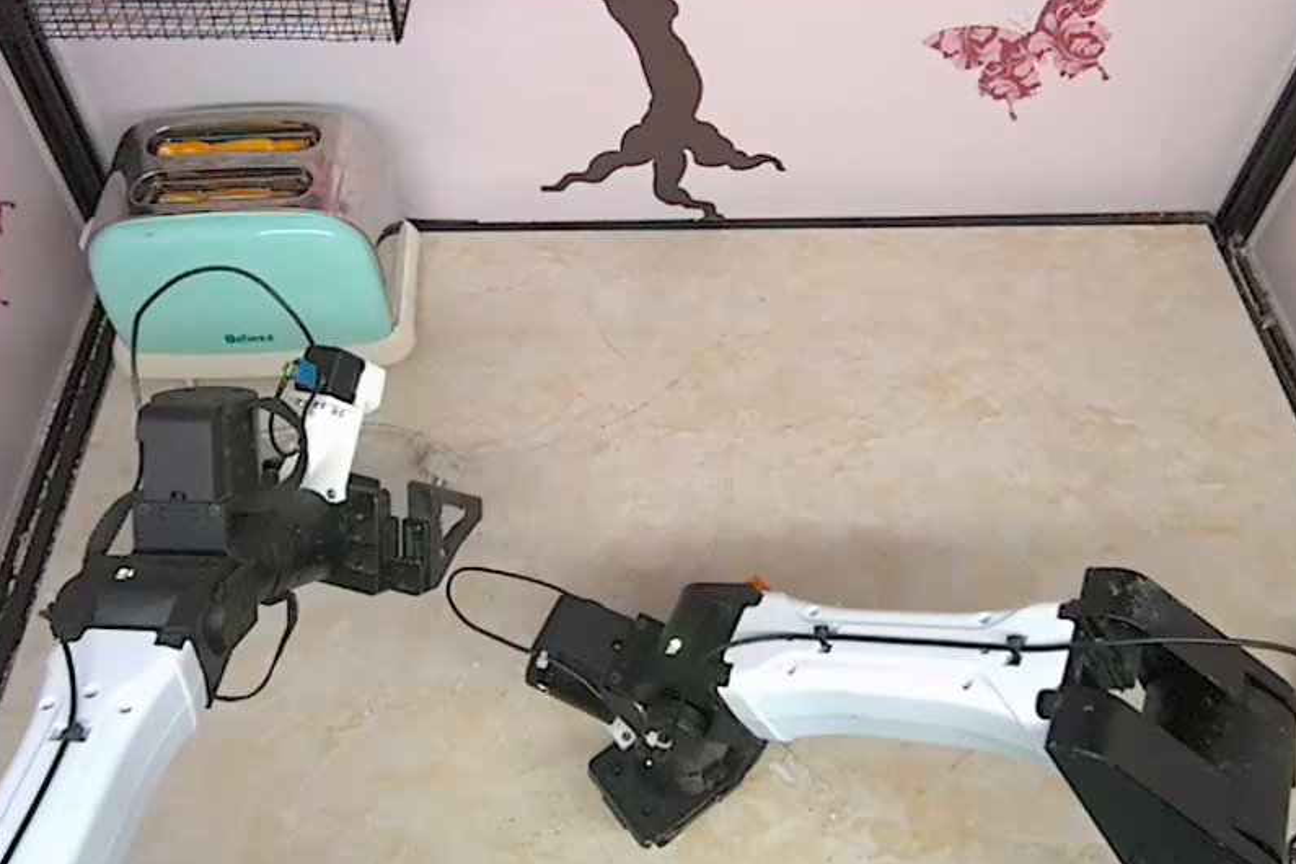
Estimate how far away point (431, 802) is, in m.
0.87
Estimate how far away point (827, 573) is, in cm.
99.6
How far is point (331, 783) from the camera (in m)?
0.88
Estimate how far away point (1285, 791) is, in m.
0.49
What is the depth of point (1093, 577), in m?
0.52
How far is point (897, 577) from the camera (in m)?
0.98
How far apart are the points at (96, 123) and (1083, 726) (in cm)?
106.3
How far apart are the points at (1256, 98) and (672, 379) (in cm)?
65.4
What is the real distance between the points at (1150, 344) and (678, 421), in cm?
46.5
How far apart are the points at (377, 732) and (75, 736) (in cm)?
42.5
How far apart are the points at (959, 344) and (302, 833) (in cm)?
71.6
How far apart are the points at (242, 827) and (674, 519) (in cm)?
41.0
